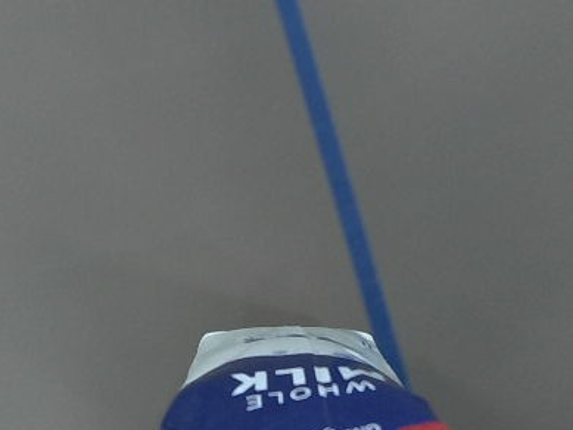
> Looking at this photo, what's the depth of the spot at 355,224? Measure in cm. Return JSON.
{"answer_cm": 33.0}
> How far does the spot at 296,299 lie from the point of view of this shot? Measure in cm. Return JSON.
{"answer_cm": 33.0}
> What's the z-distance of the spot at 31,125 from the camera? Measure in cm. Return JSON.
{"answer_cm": 33.0}
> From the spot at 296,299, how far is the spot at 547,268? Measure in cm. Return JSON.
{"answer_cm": 12.1}
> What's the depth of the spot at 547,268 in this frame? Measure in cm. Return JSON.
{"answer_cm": 33.4}
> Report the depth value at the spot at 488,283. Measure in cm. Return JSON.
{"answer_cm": 33.3}
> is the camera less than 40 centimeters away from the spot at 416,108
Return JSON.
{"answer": true}
